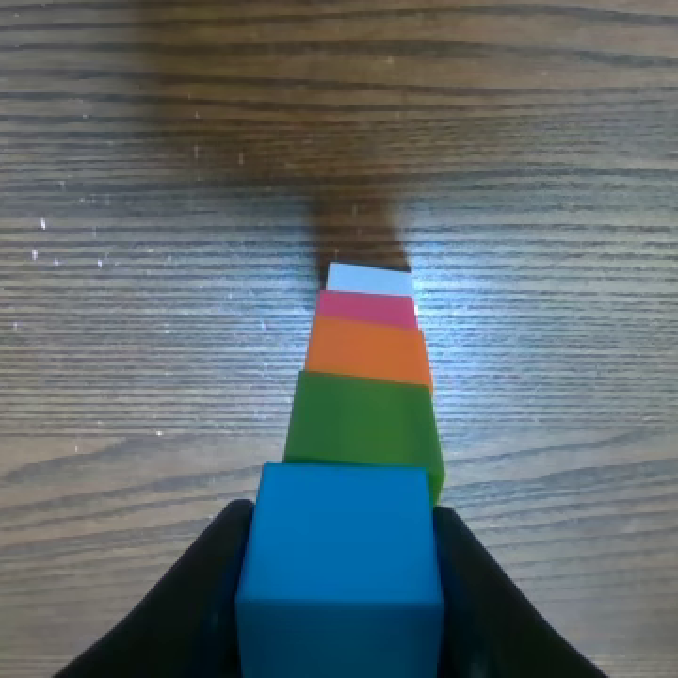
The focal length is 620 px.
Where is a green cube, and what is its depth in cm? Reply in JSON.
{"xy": [364, 419], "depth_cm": 10.6}
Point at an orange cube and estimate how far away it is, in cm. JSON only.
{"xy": [368, 349], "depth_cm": 12.8}
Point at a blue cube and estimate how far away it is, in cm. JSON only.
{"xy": [339, 564], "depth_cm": 7.8}
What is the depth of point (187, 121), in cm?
17.3
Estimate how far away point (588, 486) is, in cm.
22.4
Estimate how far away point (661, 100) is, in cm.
16.7
